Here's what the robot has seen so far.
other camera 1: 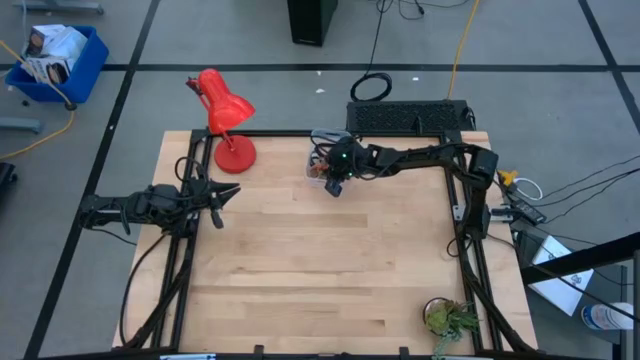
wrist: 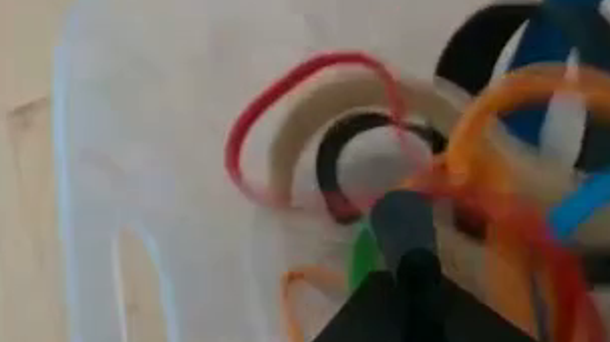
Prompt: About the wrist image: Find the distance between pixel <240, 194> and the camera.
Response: 17.6 cm

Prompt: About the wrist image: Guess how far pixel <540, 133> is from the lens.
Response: 12.8 cm

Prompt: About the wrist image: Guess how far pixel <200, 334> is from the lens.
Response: 16.2 cm

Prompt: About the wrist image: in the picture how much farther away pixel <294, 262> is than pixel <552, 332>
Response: 6.1 cm

